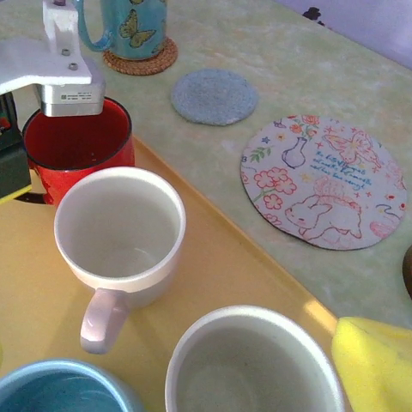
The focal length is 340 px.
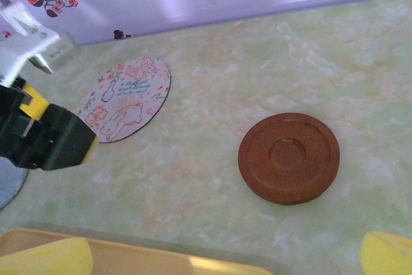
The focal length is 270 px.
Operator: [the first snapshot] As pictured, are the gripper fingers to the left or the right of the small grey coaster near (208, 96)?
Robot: left
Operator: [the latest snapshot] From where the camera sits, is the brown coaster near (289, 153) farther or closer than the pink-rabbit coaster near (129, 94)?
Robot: closer
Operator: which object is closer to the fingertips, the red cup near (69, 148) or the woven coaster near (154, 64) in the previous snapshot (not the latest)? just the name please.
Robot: the red cup
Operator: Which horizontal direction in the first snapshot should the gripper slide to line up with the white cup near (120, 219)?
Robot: left
